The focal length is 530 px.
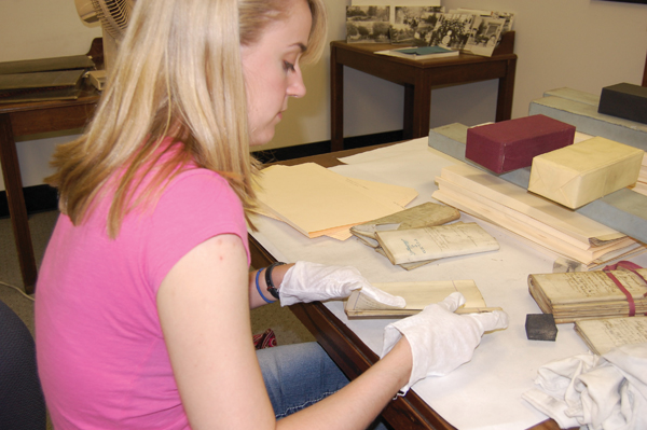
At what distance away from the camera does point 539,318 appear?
701mm

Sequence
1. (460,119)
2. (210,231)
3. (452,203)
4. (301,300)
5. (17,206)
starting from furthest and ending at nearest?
1. (460,119)
2. (17,206)
3. (452,203)
4. (301,300)
5. (210,231)

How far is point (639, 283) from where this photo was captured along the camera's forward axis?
0.73 metres

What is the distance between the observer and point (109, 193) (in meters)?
0.63

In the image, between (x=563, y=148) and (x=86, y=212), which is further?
(x=563, y=148)

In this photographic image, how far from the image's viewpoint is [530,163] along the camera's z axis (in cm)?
95

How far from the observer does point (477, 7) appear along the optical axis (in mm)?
2912

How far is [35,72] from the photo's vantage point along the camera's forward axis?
81.0 inches

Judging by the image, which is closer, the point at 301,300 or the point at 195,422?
the point at 195,422

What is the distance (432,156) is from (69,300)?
0.95 metres

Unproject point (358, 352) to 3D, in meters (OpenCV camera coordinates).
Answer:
(0.05, 0.18, 0.71)

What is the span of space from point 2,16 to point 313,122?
1756 millimetres

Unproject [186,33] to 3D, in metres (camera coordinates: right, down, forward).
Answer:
(-0.17, -0.22, 0.64)

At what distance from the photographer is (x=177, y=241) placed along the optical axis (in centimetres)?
56

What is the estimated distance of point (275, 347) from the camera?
1020 millimetres

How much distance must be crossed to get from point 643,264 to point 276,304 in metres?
1.47

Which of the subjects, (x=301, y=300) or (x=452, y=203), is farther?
(x=452, y=203)

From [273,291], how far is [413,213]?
0.31 metres

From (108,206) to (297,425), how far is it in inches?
13.3

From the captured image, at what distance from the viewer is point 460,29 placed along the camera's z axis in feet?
8.92

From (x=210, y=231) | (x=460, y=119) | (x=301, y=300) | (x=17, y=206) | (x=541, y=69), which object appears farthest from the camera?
(x=460, y=119)

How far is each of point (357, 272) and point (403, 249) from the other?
4.3 inches

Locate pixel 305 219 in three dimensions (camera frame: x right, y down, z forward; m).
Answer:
(-0.03, 0.01, 1.01)
